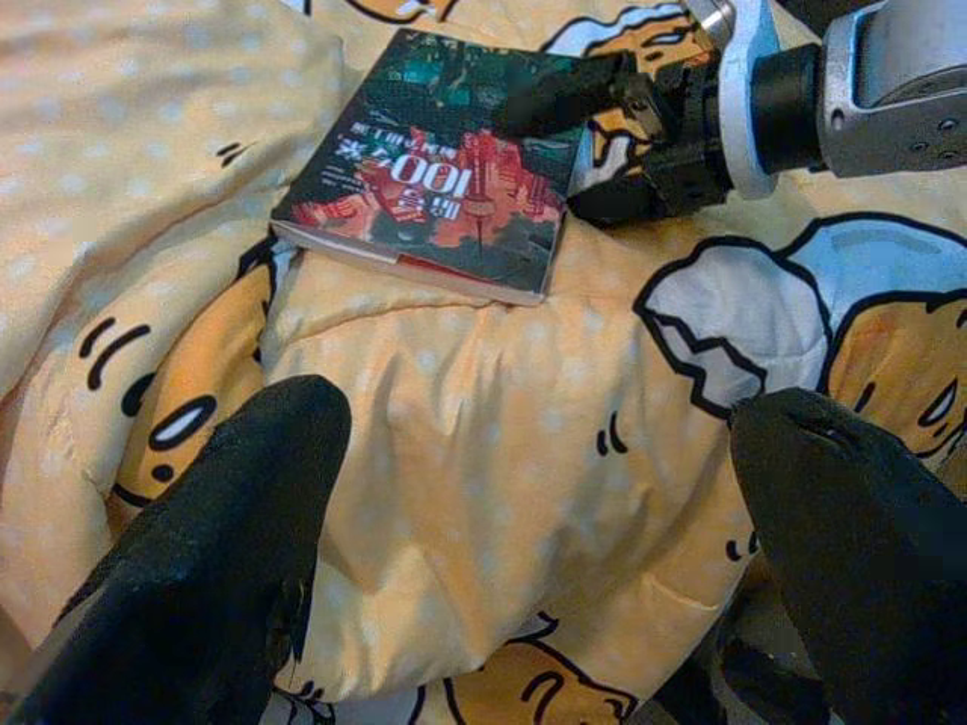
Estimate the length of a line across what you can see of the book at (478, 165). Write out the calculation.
True span ≈ 13.3 cm
Edge pixels: (330, 129), (567, 187)
Span in the image = sqrt((567 - 330)^2 + (187 - 129)^2) = 244 px
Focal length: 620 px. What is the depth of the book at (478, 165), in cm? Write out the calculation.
Distance = focal length * true span / span in the image = 620 * 13.3 / 244 = 33.8 cm
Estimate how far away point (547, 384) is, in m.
0.281
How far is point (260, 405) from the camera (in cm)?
8.4
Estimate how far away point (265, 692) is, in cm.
7.4
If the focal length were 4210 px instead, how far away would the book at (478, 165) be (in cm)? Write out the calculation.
Distance = focal length * true span / span in the image = 4210 * 13.3 / 244 = 229.5 cm
